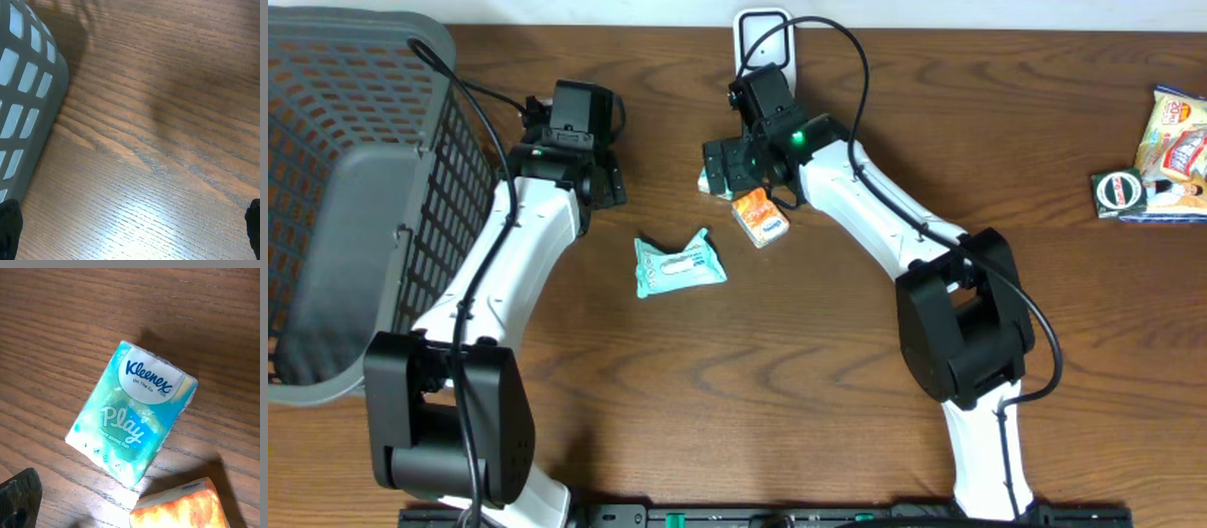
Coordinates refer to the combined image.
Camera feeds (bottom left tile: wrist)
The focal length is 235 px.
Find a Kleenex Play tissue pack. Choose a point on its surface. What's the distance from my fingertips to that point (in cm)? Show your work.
Where the fingertips would meet: pixel (152, 483), depth ≈ 9.5 cm
Kleenex Play tissue pack: pixel (134, 420), depth ≈ 13.3 cm
Ahead = object depth - fingertip depth = 13.3 - 9.5 = 3.8 cm
Right of the fingertips ≈ -1.0 cm
Down from the fingertips ≈ -2.1 cm
Total distance = √(ahead² + right² + down²) = √(3.8² + (-1.0)² + (-2.1)²) = 4.5 cm
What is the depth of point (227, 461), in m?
0.151
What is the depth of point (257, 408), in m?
0.148
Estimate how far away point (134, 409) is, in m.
0.132
